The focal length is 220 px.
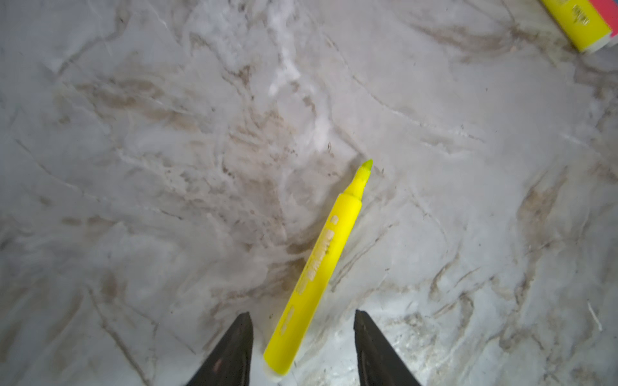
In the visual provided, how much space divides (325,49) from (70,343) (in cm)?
21.9

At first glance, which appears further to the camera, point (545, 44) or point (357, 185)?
point (545, 44)

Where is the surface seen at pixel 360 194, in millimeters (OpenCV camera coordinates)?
(33, -4, 132)

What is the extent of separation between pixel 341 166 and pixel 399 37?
0.333 feet

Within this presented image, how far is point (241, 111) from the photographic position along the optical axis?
138 millimetres

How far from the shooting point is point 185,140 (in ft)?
0.435

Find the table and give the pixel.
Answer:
(134, 150)

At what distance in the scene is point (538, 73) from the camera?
163mm

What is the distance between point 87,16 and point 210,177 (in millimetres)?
125

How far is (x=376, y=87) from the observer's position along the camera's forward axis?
0.149 m

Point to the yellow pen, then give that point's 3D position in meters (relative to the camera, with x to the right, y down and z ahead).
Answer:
(321,261), at (0.008, 0.029, 0.116)

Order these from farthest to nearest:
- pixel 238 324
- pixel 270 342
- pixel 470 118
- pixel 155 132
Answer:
1. pixel 470 118
2. pixel 155 132
3. pixel 270 342
4. pixel 238 324

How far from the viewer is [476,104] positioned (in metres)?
0.155

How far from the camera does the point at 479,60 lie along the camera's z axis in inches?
6.29

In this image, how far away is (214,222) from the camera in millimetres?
128

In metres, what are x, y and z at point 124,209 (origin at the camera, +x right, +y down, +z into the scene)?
(-0.104, 0.003, 0.125)

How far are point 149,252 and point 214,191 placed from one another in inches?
1.85

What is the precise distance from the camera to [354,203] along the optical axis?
126 millimetres

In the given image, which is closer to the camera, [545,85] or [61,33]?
[61,33]
